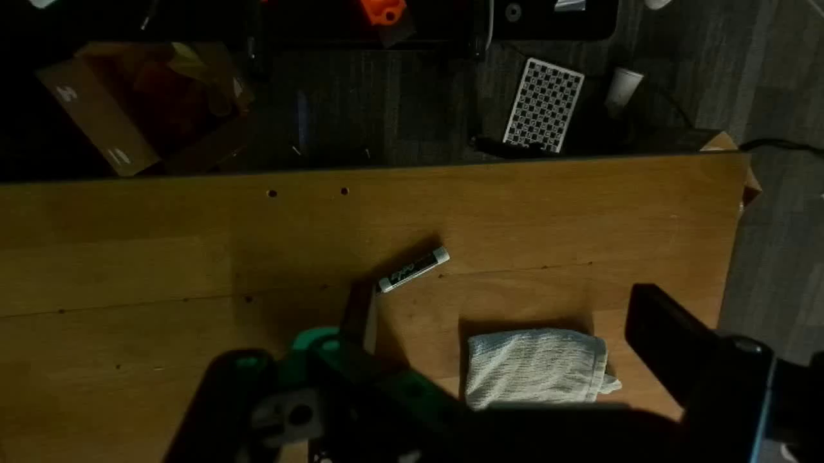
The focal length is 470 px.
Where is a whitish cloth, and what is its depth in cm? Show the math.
Position in the image: (533, 365)
Edges: (468, 371), (606, 362)
Size in pixels = sqrt((606 - 468)^2 + (371 - 362)^2) = 138 px
Physical size: about 19.4 cm
Distance from the camera = focal length * physical size / size in pixels = 470 * 19.4 / 138 = 66.1 cm
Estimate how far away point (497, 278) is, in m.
0.625
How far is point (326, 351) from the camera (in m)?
0.112
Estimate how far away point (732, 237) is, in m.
0.685
